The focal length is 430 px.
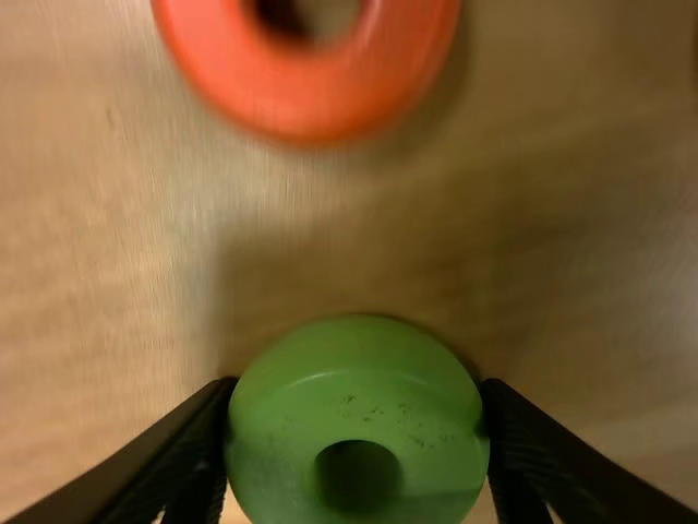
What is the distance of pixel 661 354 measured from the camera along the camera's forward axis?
3.70 inches

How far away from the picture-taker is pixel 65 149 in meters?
0.078

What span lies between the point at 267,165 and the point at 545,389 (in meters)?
0.078

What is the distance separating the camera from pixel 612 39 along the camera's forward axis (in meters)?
0.074

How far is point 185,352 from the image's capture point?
0.092 metres

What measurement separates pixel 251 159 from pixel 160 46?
0.024 meters

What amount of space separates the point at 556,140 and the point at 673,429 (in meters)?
0.077

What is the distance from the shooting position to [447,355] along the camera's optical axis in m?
0.086

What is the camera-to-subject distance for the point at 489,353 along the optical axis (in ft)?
0.306

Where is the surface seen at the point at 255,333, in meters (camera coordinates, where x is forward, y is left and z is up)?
(0.091, 0.021, -0.016)

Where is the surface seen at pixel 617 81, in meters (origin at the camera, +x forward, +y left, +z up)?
(0.076, -0.048, 0.032)

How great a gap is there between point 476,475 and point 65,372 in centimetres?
9.0

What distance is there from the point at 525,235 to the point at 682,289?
1.47 inches

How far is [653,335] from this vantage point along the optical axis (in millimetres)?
93

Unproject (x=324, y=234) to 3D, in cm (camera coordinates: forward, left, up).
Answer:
(8.4, 0.6, 0.5)

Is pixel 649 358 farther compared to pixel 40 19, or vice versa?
pixel 649 358

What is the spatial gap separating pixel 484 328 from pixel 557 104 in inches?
1.82

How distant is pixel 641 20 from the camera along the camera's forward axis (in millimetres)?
73

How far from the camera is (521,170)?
8.1 centimetres
